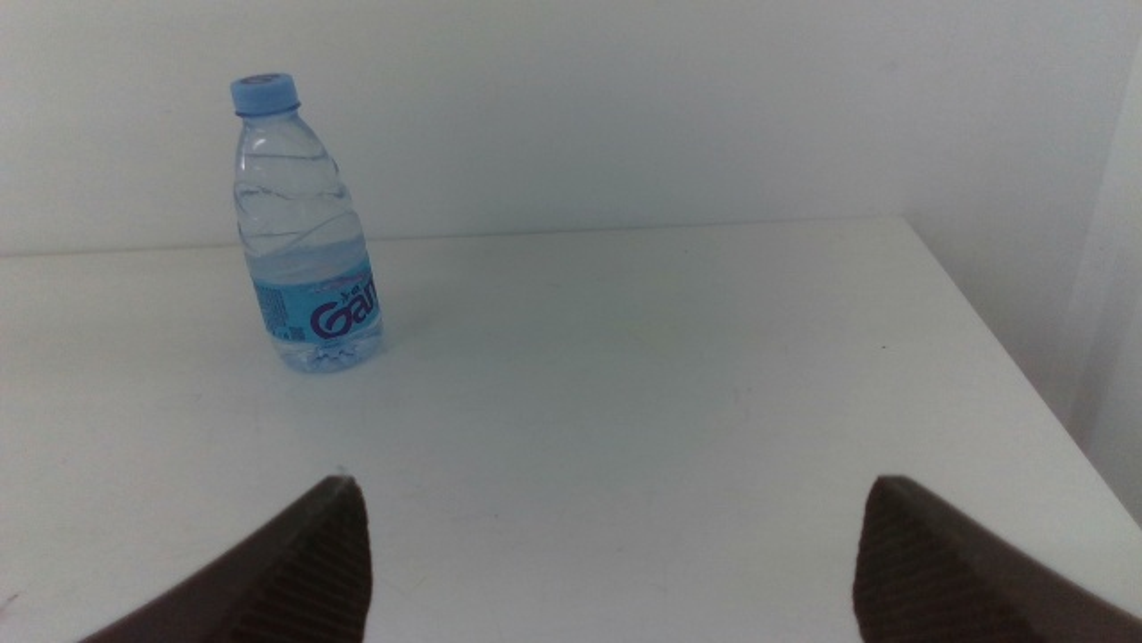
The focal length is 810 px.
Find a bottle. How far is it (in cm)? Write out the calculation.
Position in the image: (298, 224)
Opposite edges: (261, 75), (335, 370)
Apparent span = √((335 - 261)² + (370 - 75)²) = 304 px
Real span ≈ 16.9 cm
Depth = focal length × real span / apparent span = 810 × 16.9 / 304 = 45.0 cm
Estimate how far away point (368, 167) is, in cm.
63.3
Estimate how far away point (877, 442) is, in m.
0.40
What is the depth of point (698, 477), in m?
0.39
